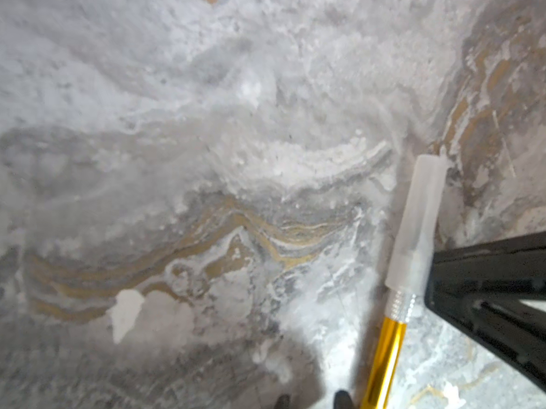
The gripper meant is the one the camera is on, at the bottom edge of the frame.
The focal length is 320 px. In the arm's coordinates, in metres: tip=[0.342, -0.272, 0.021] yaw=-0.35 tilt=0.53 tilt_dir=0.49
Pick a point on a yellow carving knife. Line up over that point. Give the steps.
Yellow carving knife: at (382, 378)
Spot straight below the gripper: (308, 396)
Gap right in the image: about 0.025 m
Gap up in the image: about 0.003 m
Image right, in the arm's axes = (cos(yaw), sin(yaw)) = (cos(-0.35), sin(-0.35)) = (0.939, -0.343)
Image up, in the arm's axes = (-sin(yaw), cos(yaw)) = (0.343, 0.939)
Move = gap right * image right + gap up * image up = 0.025 * (0.939, -0.343) + 0.003 * (0.343, 0.939) = (0.025, -0.006) m
Target = tip + move = (0.342, -0.272) + (0.025, -0.006) = (0.367, -0.278) m
Distance to move = sqrt(0.025^2 + (-0.006)^2) = 0.026 m
Lined up before moving (within 0.02 m)? 0.026 >= 0.02, so no
